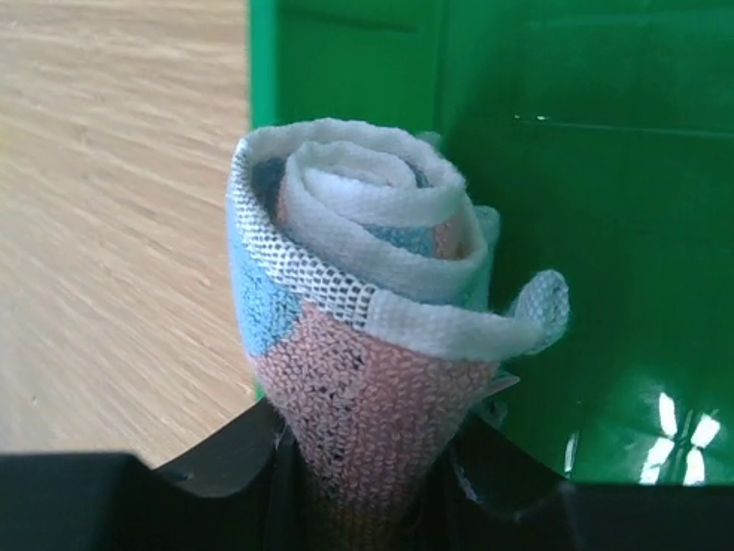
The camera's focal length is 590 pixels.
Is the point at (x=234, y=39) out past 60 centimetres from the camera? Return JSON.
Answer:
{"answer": false}
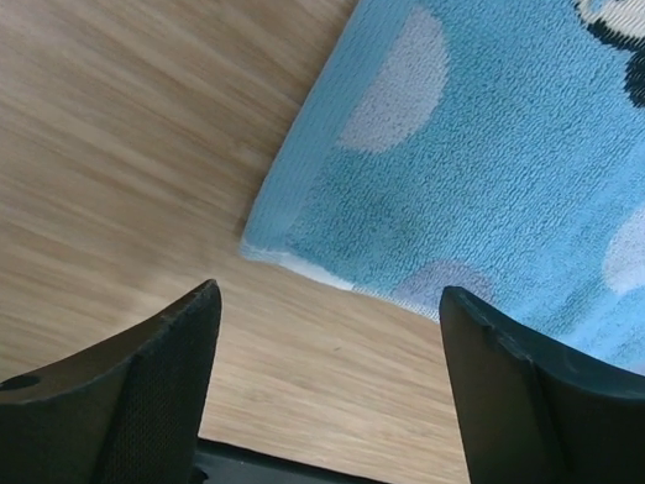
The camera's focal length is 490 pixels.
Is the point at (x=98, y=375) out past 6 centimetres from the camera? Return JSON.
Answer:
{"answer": true}
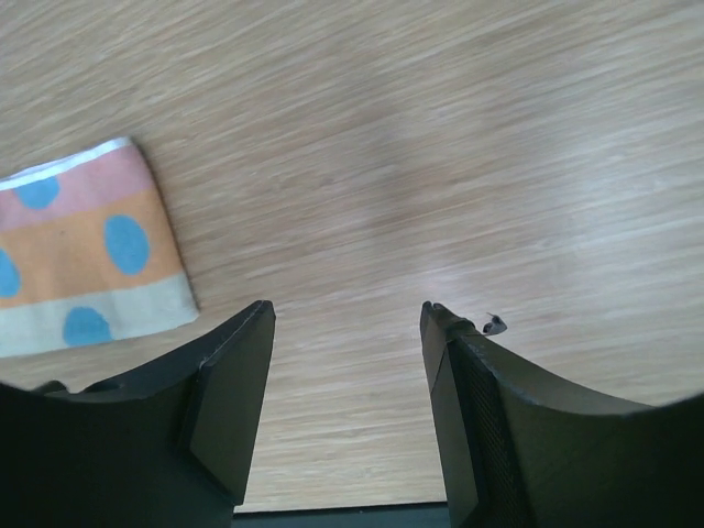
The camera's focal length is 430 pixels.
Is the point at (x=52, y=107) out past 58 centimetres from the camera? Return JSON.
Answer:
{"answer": false}
